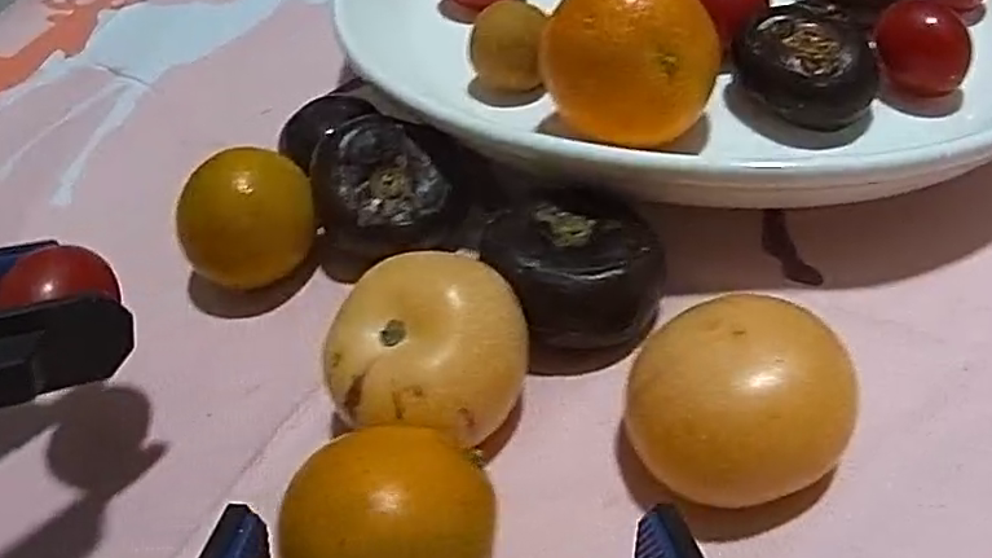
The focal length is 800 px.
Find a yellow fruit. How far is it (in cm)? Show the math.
Position in the image: (245, 205)
Edge pixels: (228, 149), (262, 286)
Apparent span = √((262 − 228)² + (286 − 149)²) = 141 px
Real span ≈ 3.7 cm
Distance from the camera = focal length × real span ÷ apparent span = 800 × 3.7 ÷ 141 = 21.0 cm
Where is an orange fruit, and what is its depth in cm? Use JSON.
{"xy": [633, 53], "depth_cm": 17.9}
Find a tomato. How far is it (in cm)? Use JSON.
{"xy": [920, 42], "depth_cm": 18.7}
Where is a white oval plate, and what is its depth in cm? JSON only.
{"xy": [396, 30], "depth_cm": 25.6}
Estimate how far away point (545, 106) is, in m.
0.229
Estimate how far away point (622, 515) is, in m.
0.147
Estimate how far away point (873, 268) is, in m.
0.174
